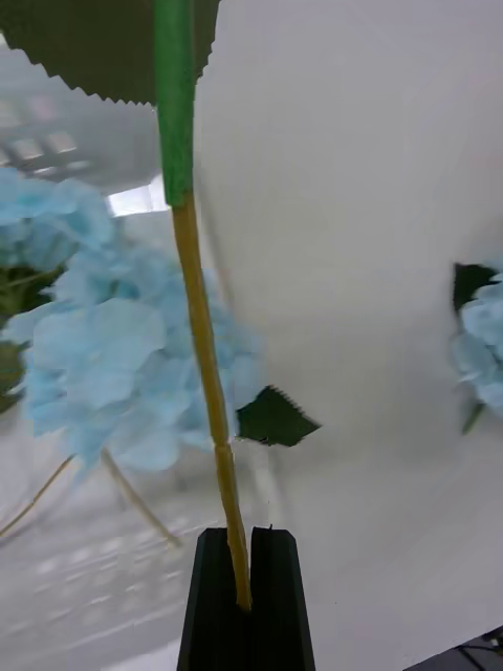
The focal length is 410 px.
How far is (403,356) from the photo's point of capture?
372 millimetres

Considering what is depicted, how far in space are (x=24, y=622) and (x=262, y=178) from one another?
40.5cm

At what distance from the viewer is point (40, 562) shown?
314 mm

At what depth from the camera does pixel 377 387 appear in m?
0.368

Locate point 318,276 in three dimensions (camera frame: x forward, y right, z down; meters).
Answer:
(0.366, 0.061, -0.053)

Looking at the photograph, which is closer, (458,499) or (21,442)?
(21,442)

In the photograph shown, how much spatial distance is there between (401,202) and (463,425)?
213mm

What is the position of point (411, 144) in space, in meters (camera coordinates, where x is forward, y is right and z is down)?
(0.382, 0.152, -0.180)

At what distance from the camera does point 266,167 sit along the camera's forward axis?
36.4cm

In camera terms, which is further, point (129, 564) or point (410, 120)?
point (410, 120)

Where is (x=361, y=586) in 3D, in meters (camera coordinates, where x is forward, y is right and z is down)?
(0.359, 0.099, 0.222)

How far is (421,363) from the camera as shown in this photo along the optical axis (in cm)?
37.4

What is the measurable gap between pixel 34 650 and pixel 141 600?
86 millimetres

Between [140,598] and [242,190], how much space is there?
348 millimetres

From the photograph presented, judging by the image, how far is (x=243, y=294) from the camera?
0.357 metres

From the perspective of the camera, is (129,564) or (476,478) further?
(476,478)

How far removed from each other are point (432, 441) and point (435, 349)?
8.4 centimetres

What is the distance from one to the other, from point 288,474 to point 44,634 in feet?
0.737

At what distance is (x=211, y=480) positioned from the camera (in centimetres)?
33.5

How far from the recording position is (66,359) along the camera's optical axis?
0.692 feet

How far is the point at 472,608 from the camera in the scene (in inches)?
14.58
